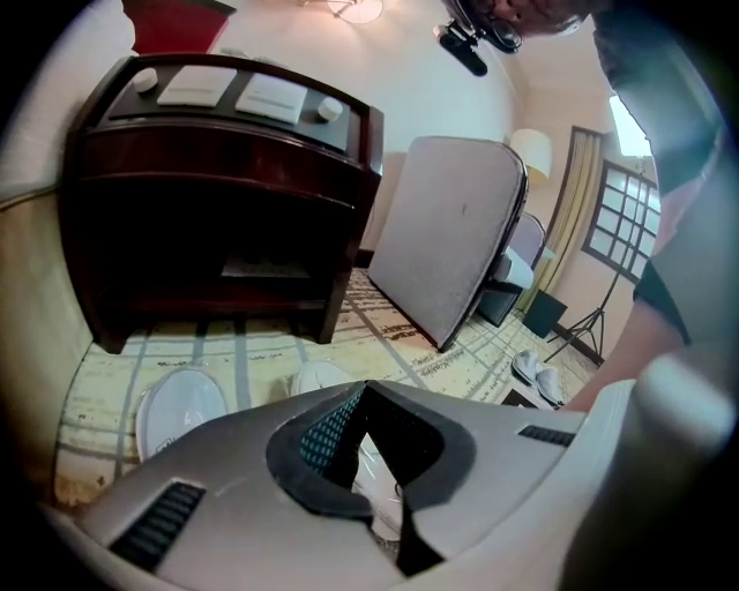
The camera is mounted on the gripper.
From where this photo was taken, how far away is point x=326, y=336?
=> Roughly 396 millimeters
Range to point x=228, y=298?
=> Roughly 253 millimeters
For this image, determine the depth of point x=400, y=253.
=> Roughly 676 millimeters
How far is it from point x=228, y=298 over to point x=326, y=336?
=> Roughly 222 millimeters
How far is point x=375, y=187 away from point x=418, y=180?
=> Roughly 451 millimeters
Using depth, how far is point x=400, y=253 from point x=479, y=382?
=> Roughly 526 millimeters
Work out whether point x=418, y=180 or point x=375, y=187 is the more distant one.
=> Point x=418, y=180
